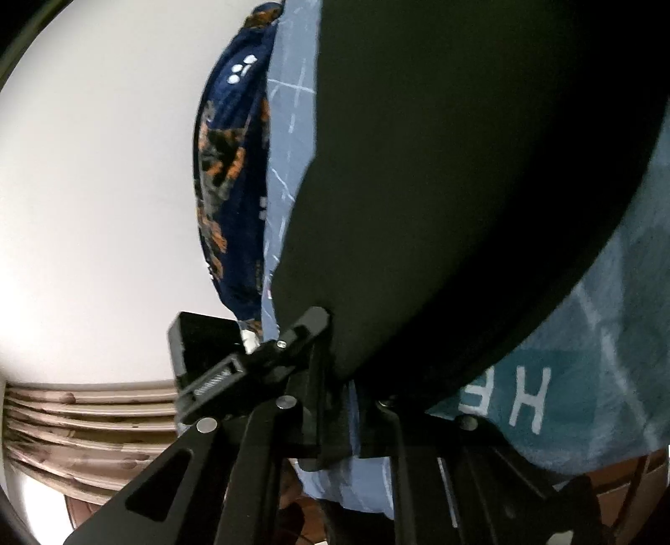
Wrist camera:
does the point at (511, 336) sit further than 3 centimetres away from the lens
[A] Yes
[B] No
A
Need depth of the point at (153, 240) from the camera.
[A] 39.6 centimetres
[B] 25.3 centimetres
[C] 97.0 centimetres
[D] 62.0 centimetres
D
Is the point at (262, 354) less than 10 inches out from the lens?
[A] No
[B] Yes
B
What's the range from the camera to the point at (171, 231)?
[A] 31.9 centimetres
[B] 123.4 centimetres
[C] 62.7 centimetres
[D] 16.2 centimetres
C
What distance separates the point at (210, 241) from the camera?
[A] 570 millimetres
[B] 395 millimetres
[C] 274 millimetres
A
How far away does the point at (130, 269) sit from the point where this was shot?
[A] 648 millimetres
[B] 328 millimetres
A
